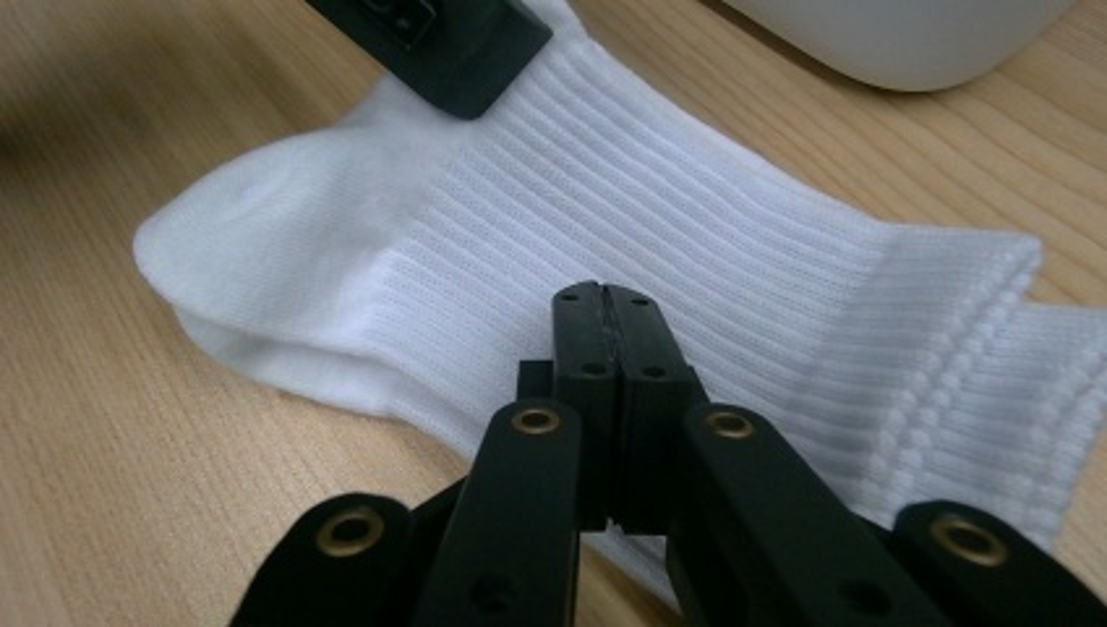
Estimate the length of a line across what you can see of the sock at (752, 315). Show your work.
Real size ≈ 16.1 cm
Opposite edges: (277, 141), (1093, 441)
Apparent size = √((1093 - 277)² + (441 - 141)²) = 869 px
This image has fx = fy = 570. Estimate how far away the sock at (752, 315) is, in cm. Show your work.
Distance = focal length × real size / apparent size = 570 × 16.1 / 869 = 10.6 cm
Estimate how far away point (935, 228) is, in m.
0.118
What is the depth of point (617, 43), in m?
0.158
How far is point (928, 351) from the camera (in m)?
0.093
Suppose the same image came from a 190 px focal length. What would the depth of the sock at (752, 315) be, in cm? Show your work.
Distance = focal length × real size / apparent size = 190 × 16.1 / 869 = 3.5 cm
